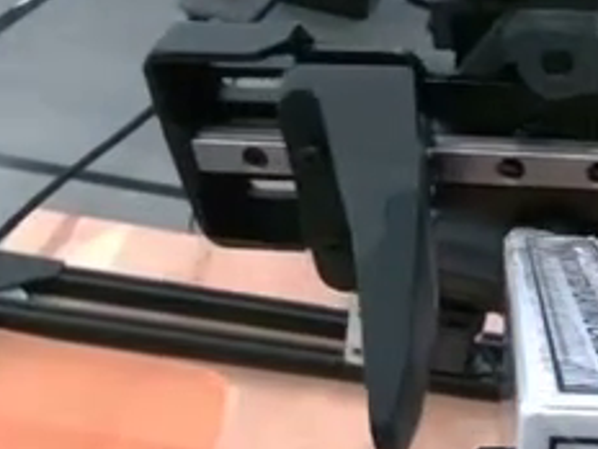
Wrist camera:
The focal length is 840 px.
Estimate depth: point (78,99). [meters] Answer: about 3.071 meters
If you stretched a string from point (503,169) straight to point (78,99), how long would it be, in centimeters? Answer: about 300.3 centimeters
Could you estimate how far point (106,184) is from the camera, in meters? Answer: about 2.645 meters
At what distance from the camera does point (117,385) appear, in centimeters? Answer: about 61.7 centimeters
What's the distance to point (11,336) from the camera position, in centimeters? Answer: about 61.9 centimeters
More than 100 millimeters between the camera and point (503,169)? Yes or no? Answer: yes
